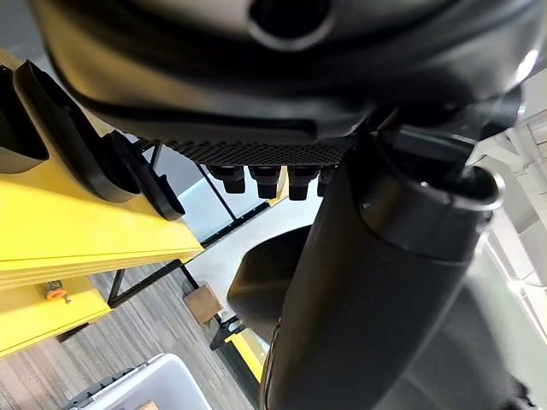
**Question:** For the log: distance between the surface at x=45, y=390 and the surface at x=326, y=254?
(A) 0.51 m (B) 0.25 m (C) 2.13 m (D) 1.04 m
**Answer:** (D) 1.04 m

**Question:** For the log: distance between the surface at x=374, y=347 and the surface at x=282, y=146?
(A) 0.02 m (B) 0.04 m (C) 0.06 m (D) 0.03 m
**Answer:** (C) 0.06 m

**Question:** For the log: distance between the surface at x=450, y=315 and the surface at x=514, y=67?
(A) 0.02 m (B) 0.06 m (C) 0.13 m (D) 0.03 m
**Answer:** (B) 0.06 m

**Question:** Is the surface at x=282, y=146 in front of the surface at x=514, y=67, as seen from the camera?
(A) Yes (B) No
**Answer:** (B) No

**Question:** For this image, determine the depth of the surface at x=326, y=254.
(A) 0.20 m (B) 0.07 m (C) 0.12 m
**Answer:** (B) 0.07 m

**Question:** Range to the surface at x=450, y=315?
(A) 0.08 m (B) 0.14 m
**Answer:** (A) 0.08 m

